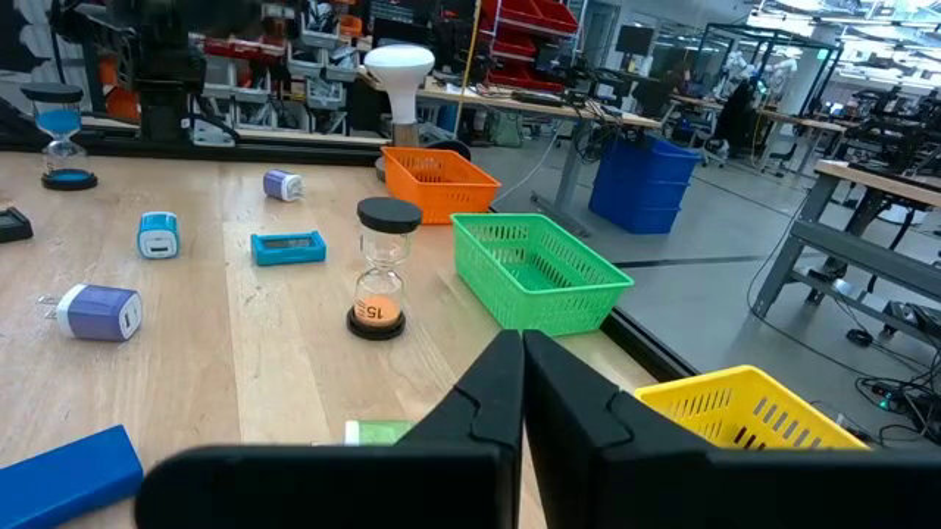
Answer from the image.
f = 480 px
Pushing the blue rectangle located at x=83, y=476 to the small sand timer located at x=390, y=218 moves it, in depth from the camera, farther
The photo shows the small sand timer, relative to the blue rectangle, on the right.
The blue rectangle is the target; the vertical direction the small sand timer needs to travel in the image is down.
